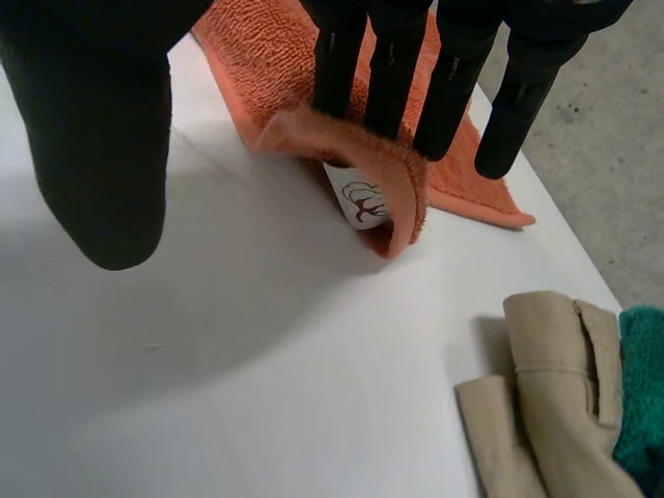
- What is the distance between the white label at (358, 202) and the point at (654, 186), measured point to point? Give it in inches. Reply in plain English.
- The real-world distance between the white label at (358, 202) and the point at (654, 186) is approximately 18.3 inches.
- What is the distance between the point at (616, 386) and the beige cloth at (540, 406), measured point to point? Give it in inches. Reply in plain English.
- The real-world distance between the point at (616, 386) and the beige cloth at (540, 406) is approximately 1.3 inches.
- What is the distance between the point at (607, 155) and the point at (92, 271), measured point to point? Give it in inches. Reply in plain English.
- The real-world distance between the point at (607, 155) and the point at (92, 271) is approximately 22.2 inches.
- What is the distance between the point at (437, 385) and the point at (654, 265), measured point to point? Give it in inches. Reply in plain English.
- The real-world distance between the point at (437, 385) and the point at (654, 265) is approximately 17.6 inches.
